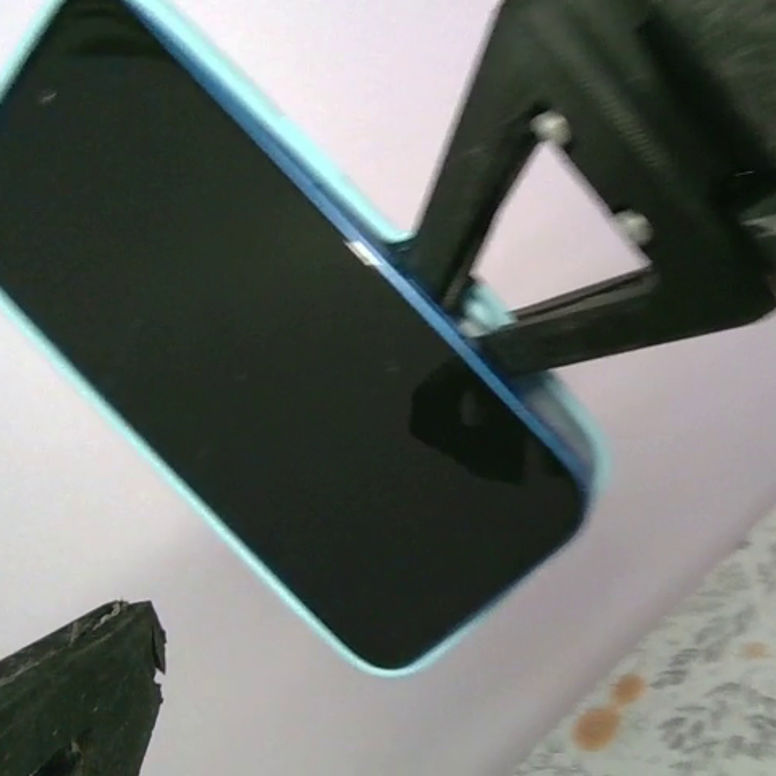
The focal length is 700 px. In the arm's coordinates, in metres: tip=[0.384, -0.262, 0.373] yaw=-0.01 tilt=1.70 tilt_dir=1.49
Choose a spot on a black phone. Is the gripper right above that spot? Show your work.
Black phone: pixel (199, 278)
Where the gripper would land: below the image
Offset right in the image ≈ -0.033 m
Offset up in the image ≈ 0.060 m
Image right, in the arm's axes = (cos(yaw), sin(yaw)) = (cos(-0.01), sin(-0.01)) = (1.000, -0.010)
Image up, in the arm's axes = (-sin(yaw), cos(yaw)) = (0.010, 1.000)
Move = offset right × image right + offset up × image up = -0.033 × (1.000, -0.010) + 0.060 × (0.010, 1.000) = (-0.032, 0.060) m
Target = tip + move = (0.384, -0.262) + (-0.032, 0.060) = (0.352, -0.202) m
Distance to move = √((-0.032)² + 0.060²) = 0.068 m
Lined up (within 0.02 m)? 0.068 ≥ 0.02, so no
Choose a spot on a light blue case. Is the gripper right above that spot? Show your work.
Light blue case: pixel (556, 416)
Where the gripper would land: below the image
Offset right in the image ≈ 0.019 m
Offset up in the image ≈ 0.048 m
Image right, in the arm's axes = (cos(yaw), sin(yaw)) = (cos(-0.01), sin(-0.01)) = (1.000, -0.010)
Image up, in the arm's axes = (-sin(yaw), cos(yaw)) = (0.010, 1.000)
Move = offset right × image right + offset up × image up = 0.019 × (1.000, -0.010) + 0.048 × (0.010, 1.000) = (0.019, 0.048) m
Target = tip + move = (0.384, -0.262) + (0.019, 0.048) = (0.403, -0.214) m
Distance to move = √(0.019² + 0.048²) = 0.052 m
Lined up (within 0.02 m)? 0.052 ≥ 0.02, so no
